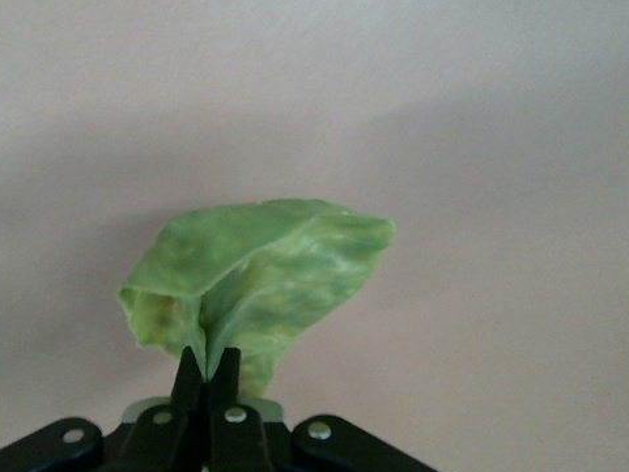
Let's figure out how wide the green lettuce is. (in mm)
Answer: 66 mm
